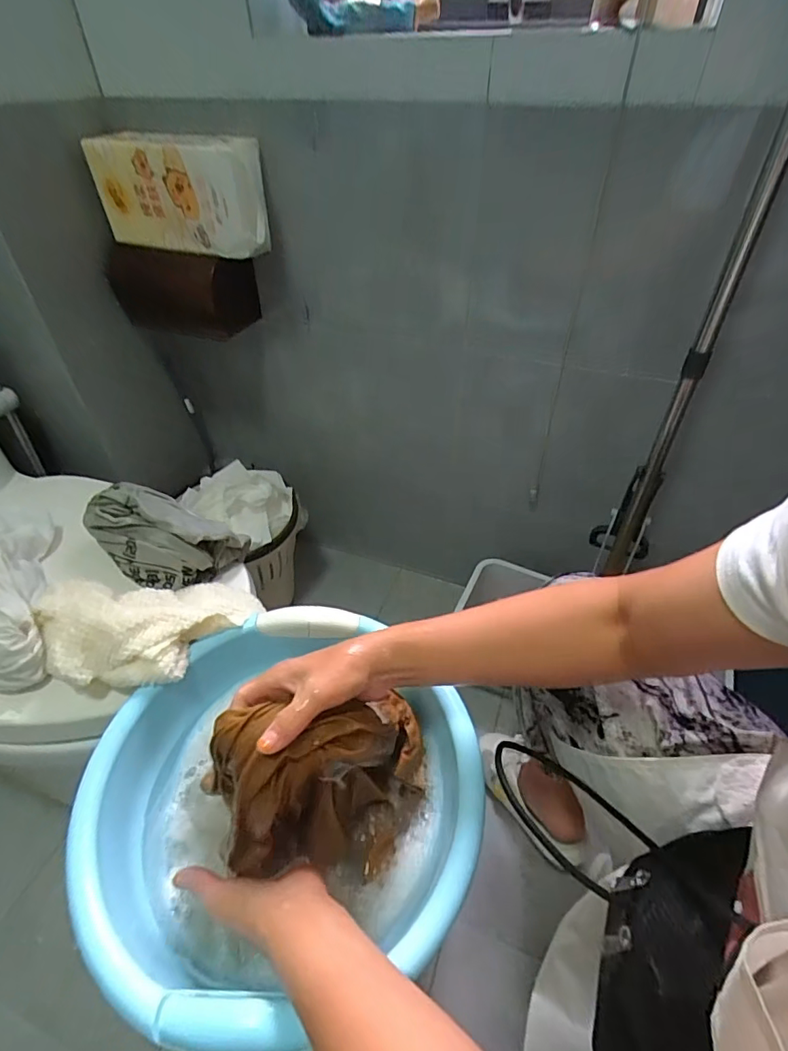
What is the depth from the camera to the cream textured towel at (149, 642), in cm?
52.8
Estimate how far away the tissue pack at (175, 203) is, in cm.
71.5
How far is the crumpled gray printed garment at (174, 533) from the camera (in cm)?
61.4
